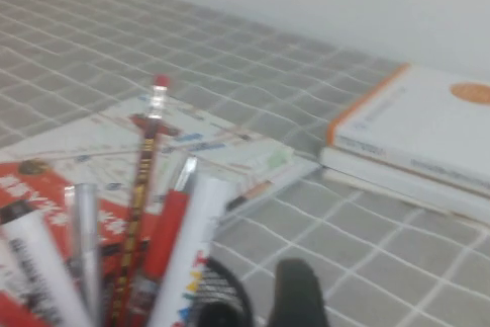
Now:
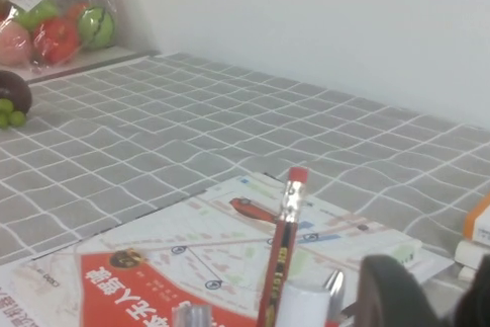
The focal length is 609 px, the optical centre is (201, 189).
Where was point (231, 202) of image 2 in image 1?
[130, 118]
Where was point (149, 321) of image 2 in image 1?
[55, 217]
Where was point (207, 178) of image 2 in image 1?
[109, 97]
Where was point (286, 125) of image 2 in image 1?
[185, 48]
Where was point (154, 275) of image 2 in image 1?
[58, 180]
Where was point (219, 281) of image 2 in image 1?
[118, 184]
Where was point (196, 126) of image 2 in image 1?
[99, 48]
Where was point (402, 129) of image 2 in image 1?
[290, 52]
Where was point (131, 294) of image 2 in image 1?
[38, 195]
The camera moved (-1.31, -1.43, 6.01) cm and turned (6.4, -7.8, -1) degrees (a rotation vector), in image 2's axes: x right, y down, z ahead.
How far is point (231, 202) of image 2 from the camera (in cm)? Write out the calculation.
Same point in image 1: (130, 118)
Lens distortion: small
With the camera's turn undone = (130, 118) rotated by (-6.4, 7.8, 1) degrees = (214, 186)
Disparity in x = 214 - 231 = -17 px
Pixels from centre = 214 - 201 = 13 px
Depth = (focal length * move right - pixels from centre * move ahead) / disparity = (609 * (-1.31) - 13 * 6.01) / (-17) = (-797.79 - 78.13) / (-17) = -875.92 / (-17) = 51.5 cm
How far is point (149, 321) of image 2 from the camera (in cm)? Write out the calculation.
Same point in image 1: (55, 217)
Lens distortion: small
With the camera's turn undone = (55, 217) rotated by (-6.4, 7.8, 1) degrees = (138, 283)
Disparity in y = 283 - 321 = -38 px
Pixels from centre = 283 - 189 = 94 px
Depth = (focal length * move down - pixels from centre * move ahead) / disparity = (609 * (-1.43) - 94 * 6.01) / (-38) = (-870.87 - 564.94) / (-38) = -1435.81 / (-38) = 37.8 cm
